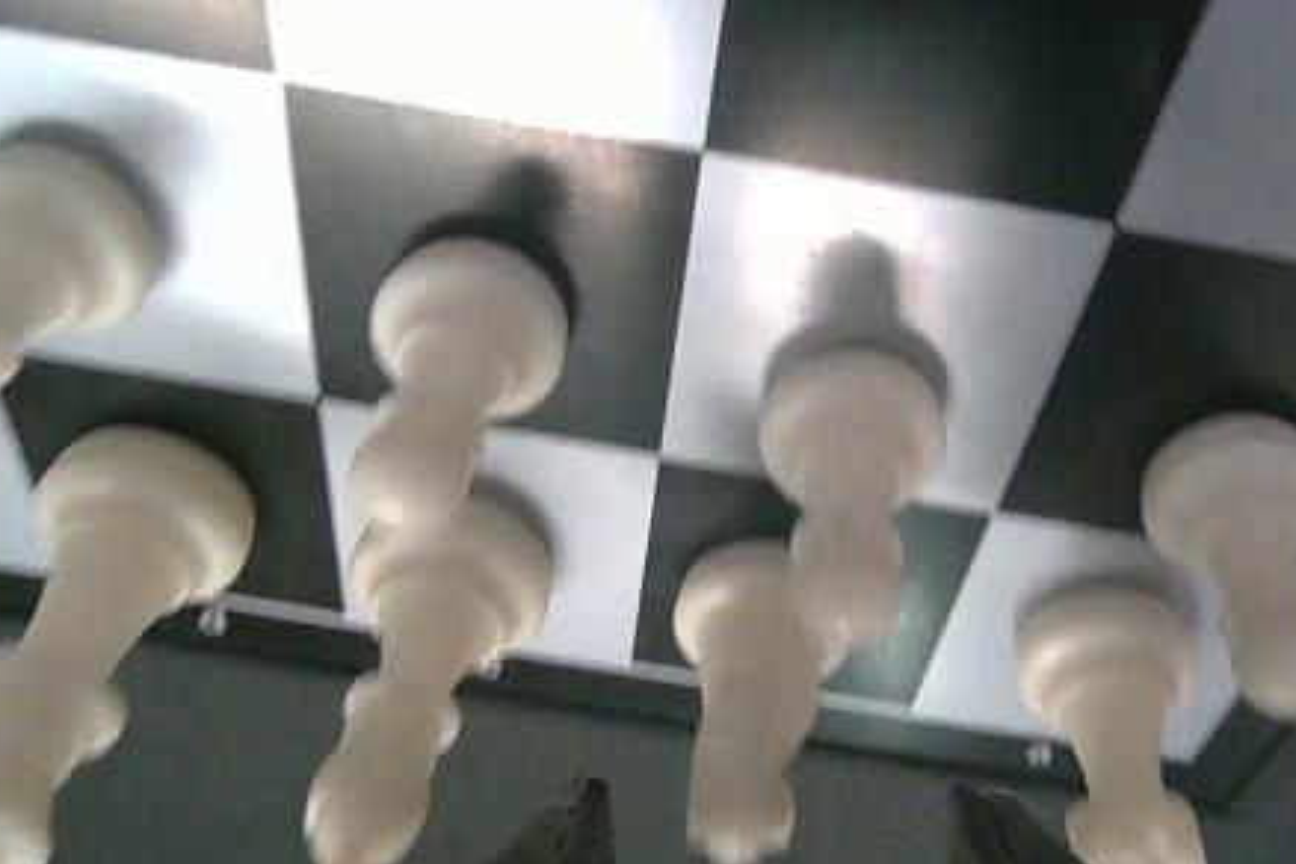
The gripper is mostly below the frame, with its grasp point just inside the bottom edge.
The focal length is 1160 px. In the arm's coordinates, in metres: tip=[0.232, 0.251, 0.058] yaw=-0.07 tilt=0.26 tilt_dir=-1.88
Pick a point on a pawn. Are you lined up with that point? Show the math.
Pawn: at (1241, 489)
Where the gripper would land: (783, 785)
Gap right in the image ≈ 0.037 m
Gap up in the image ≈ 0.023 m
Image right, in the arm's axes = (cos(yaw), sin(yaw)) = (cos(-0.07), sin(-0.07)) = (0.998, -0.070)
Image up, in the arm's axes = (-sin(yaw), cos(yaw)) = (0.070, 0.998)
Move = gap right · image right + gap up · image up = 0.037 · (0.998, -0.070) + 0.023 · (0.070, 0.998) = (0.039, 0.020) m
Goal = tip + move = (0.232, 0.251) + (0.039, 0.020) = (0.271, 0.271) m
Distance to move = √(0.039² + 0.020²) = 0.044 m
Lined up (within 0.02 m)? 0.044 ≥ 0.02, so no
